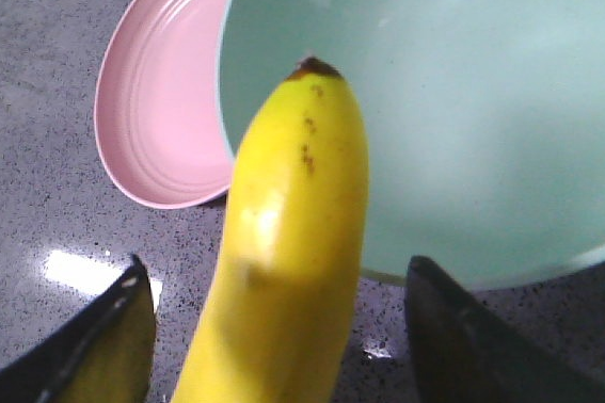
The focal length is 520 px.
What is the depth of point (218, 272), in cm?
13.5
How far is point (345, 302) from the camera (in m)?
0.124
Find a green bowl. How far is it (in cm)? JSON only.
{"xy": [462, 22], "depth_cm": 27.1}
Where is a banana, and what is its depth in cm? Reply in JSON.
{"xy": [272, 332], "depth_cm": 11.9}
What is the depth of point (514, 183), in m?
0.232
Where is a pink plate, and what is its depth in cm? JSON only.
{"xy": [163, 151], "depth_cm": 38.6}
